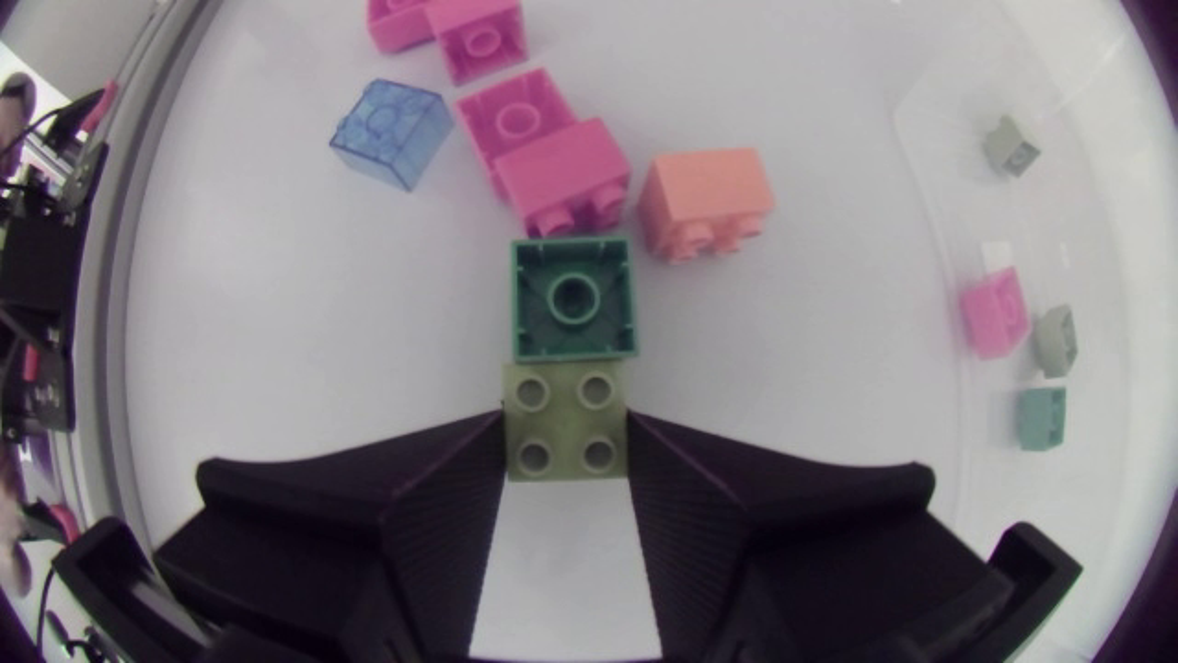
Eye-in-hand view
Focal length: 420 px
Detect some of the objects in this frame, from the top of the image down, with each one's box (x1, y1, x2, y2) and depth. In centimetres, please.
- bright pink toy brick: [427, 0, 528, 85], 12.6 cm
- bright pink toy brick: [366, 0, 445, 52], 12.9 cm
- bright pink toy brick: [456, 68, 576, 199], 11.8 cm
- transparent blue toy brick: [331, 79, 455, 192], 12.0 cm
- bright pink toy brick: [497, 118, 629, 236], 10.3 cm
- teal toy brick: [512, 238, 637, 363], 11.1 cm
- teal toy brick: [502, 361, 628, 481], 10.0 cm

